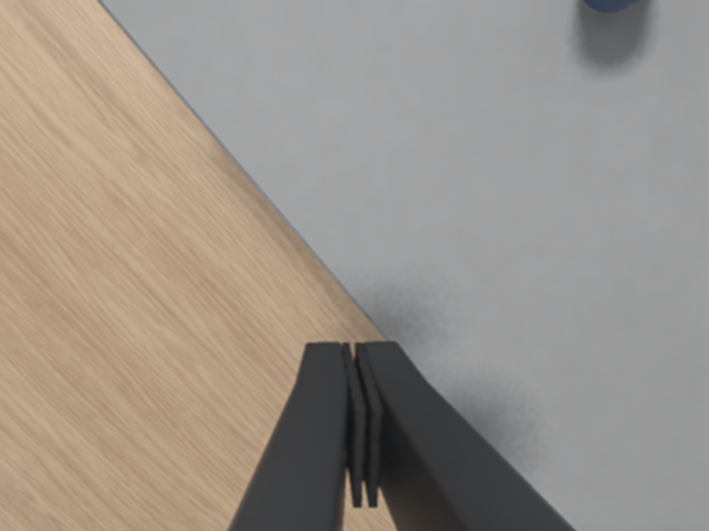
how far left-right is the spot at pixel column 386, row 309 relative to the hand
Right by 2.8 centimetres
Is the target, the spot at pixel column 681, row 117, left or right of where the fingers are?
Right
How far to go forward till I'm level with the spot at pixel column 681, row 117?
10.9 centimetres
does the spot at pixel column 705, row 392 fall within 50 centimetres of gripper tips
Yes
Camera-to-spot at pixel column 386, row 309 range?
22.7 centimetres
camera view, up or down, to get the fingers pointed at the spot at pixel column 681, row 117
Up
